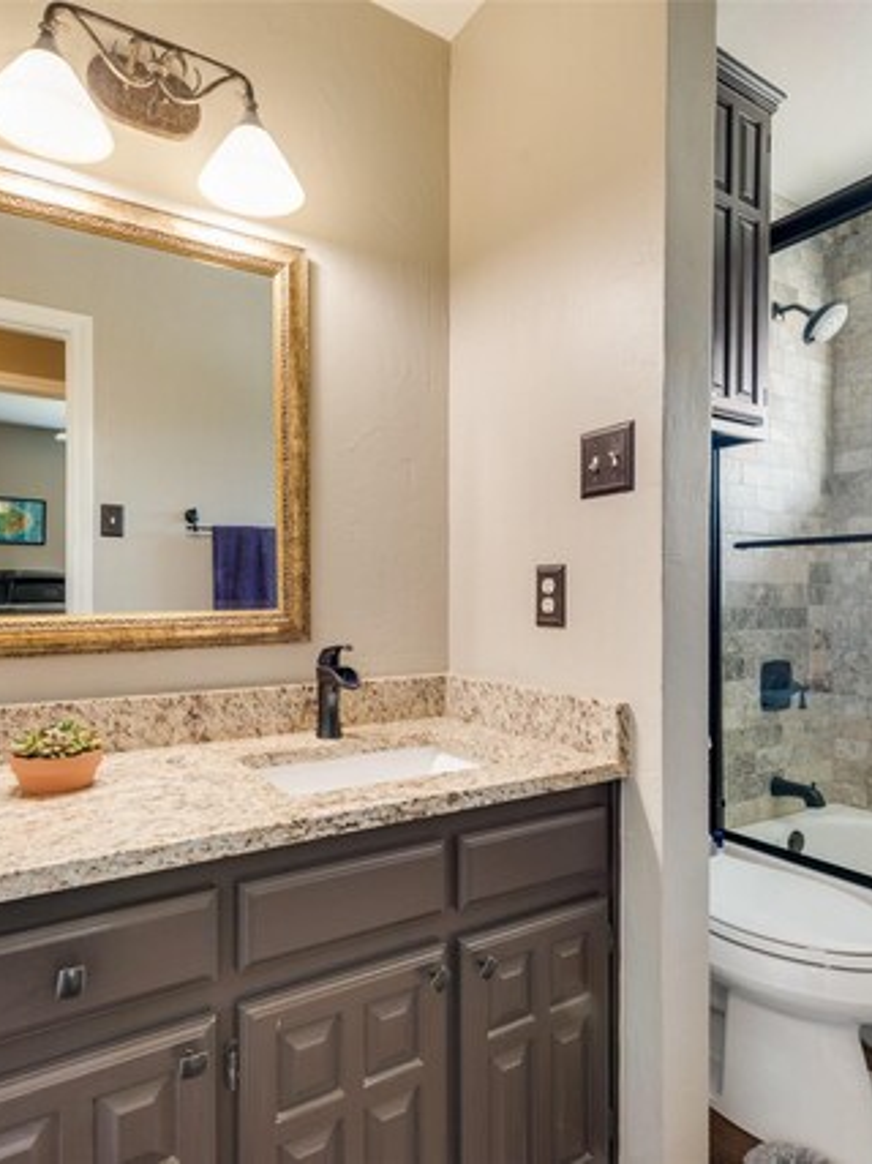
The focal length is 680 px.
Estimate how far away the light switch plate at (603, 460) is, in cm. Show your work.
Opposite edges: (606, 426), (606, 496)
Real size ≈ 13.4 cm
Size in pixels = 496 - 426 = 70 px
Distance from the camera = focal length * real size / size in pixels = 680 * 13.4 / 70 = 130.2 cm
